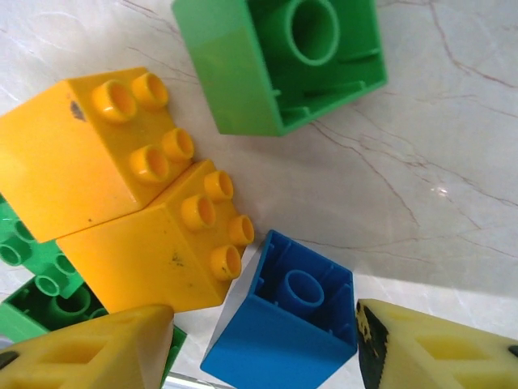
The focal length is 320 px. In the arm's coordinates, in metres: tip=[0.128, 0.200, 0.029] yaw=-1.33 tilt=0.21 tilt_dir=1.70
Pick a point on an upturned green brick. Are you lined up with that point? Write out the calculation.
Upturned green brick: pixel (276, 57)
Spot straight below the gripper: (260, 315)
Gap right in the image ≈ 0.004 m
Gap up in the image ≈ 0.069 m
Image right, in the arm's axes = (cos(yaw), sin(yaw)) = (cos(-1.33), sin(-1.33)) = (0.238, -0.971)
Image up, in the arm's axes = (-sin(yaw), cos(yaw)) = (0.971, 0.238)
Move = gap right × image right + gap up × image up = 0.004 × (0.238, -0.971) + 0.069 × (0.971, 0.238) = (0.068, 0.013) m
Target = tip + move = (0.128, 0.200) + (0.068, 0.013) = (0.196, 0.213) m
Length of the move = √(0.068² + 0.013²) = 0.069 m
Lined up (within 0.02 m)? 0.069 ≥ 0.02, so no
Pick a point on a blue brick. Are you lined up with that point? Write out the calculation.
Blue brick: pixel (284, 324)
Spot straight below the gripper: (260, 315)
Gap right in the image ≈ 0.009 m
Gap up in the image ≈ 0.006 m, ignoring height (the point only appears below the landing spot because of the viewpoint)
Image right, in the arm's axes = (cos(yaw), sin(yaw)) = (cos(-1.33), sin(-1.33)) = (0.238, -0.971)
Image up, in the arm's axes = (-sin(yaw), cos(yaw)) = (0.971, 0.238)
Move = gap right × image right + gap up × image up = 0.009 × (0.238, -0.971) + 0.006 × (0.971, 0.238) = (0.008, -0.007) m
Target = tip + move = (0.128, 0.200) + (0.008, -0.007) = (0.136, 0.193) m
Length of the move = √(0.008² + (-0.007)²) = 0.011 m
Lined up (within 0.02 m)? 0.011 < 0.02, so yes
